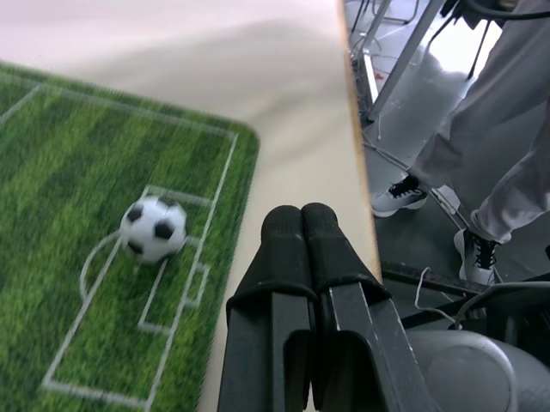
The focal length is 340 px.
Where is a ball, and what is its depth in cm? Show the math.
Pixel: (153, 235)
Opposite edges: (152, 196), (152, 263)
Apparent span = 263 − 196 = 67 px
Physical span ≈ 2.5 cm
Distance from the camera = focal length × physical span / apparent span = 340 × 2.5 / 67 = 12.7 cm
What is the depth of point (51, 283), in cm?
12.1
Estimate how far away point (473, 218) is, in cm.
103.5
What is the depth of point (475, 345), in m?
0.276
